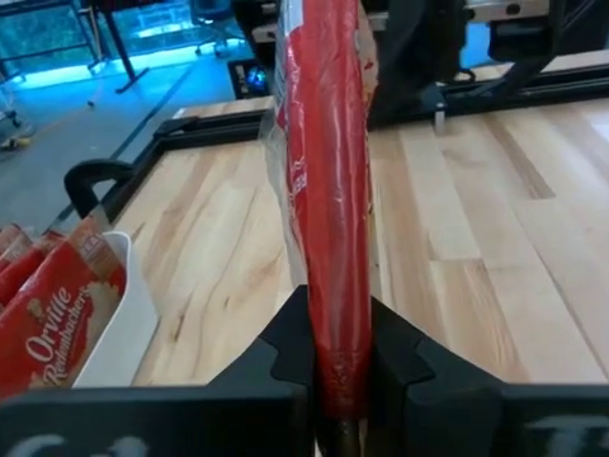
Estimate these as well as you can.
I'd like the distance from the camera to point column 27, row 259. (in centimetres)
27.2
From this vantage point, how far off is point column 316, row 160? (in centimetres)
7.5
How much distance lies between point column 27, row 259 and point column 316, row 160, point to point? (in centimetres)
27.7
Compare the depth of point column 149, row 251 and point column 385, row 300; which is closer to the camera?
point column 385, row 300
